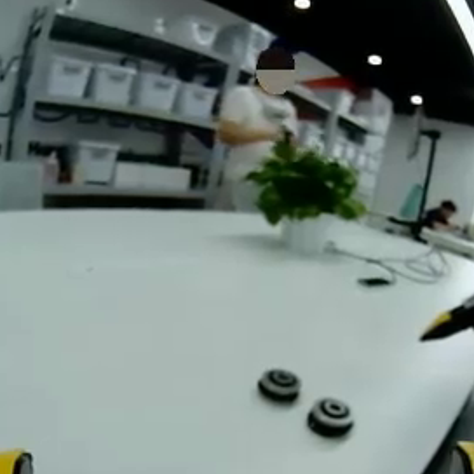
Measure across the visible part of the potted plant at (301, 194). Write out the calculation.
Physical size ≈ 26.5 cm
Edge pixels: (270, 222), (339, 162)
Size in the image = √((339 − 270)² + (222 − 162)²) = 91 px
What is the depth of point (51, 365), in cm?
34.1
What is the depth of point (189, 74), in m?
2.747
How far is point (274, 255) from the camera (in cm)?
96.9
